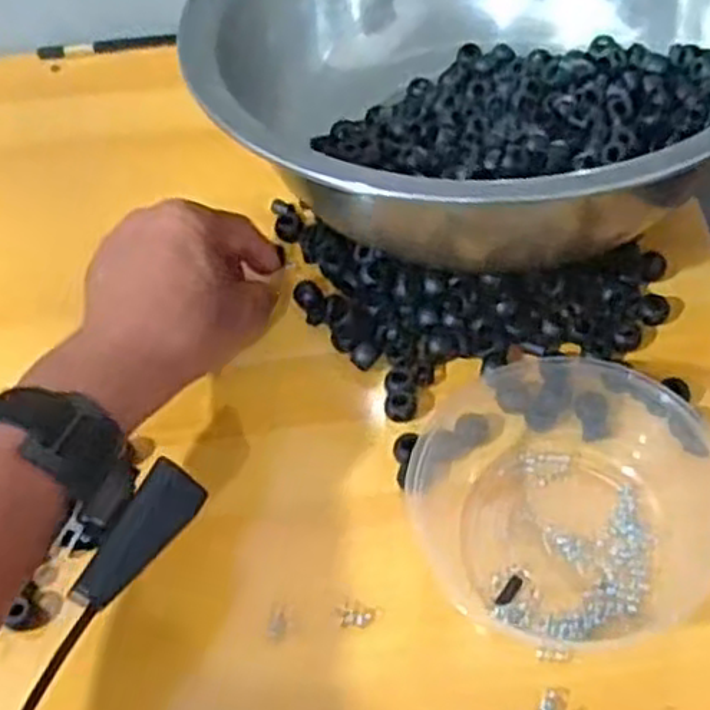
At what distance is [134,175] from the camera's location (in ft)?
2.143

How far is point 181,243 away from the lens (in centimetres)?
43.3

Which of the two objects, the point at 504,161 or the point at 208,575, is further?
the point at 504,161

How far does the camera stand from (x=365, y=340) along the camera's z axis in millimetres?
495

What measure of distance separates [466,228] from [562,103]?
0.108m

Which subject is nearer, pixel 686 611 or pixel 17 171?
pixel 686 611

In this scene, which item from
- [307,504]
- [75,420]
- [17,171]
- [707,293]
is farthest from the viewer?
[17,171]

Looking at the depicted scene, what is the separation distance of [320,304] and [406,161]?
0.301 feet

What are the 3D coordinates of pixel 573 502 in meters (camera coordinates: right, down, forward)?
(0.108, 0.073, 0.439)

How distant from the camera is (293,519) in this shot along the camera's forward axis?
450 millimetres

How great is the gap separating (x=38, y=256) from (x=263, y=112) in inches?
7.47

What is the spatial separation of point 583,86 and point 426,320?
172 mm

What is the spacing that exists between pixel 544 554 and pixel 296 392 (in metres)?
0.160

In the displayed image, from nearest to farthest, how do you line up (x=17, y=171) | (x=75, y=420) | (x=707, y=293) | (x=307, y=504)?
(x=75, y=420) < (x=307, y=504) < (x=707, y=293) < (x=17, y=171)

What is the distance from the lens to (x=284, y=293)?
529 millimetres

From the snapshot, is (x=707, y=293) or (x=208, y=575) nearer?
(x=208, y=575)

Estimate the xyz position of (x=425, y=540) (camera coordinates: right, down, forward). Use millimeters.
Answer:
(34, 90, 435)

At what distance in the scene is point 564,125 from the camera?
1.683 ft

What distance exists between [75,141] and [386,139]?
239 mm

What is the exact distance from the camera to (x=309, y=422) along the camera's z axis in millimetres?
483

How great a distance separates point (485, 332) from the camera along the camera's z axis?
49.0 cm

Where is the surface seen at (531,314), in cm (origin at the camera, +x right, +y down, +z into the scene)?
(9.7, -2.1, 49.2)

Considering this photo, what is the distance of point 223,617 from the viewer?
0.425 meters
